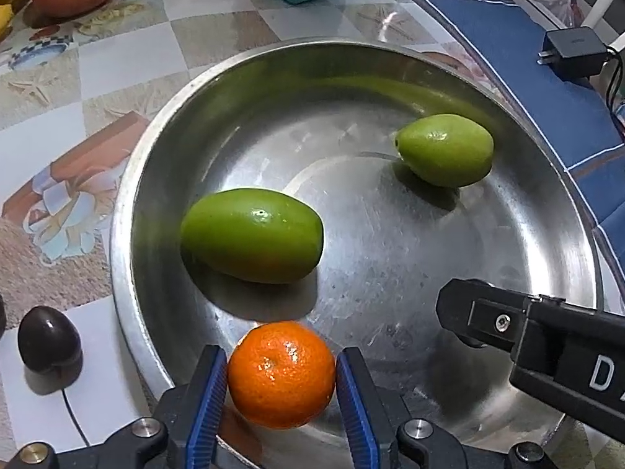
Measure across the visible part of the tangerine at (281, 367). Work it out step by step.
Physical size ≈ 3.6 cm
Edge pixels: (281, 321), (281, 430)
Size in the image = 430 - 321 = 109 px
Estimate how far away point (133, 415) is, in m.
0.136
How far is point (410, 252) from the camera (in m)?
0.178
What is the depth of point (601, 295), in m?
0.144
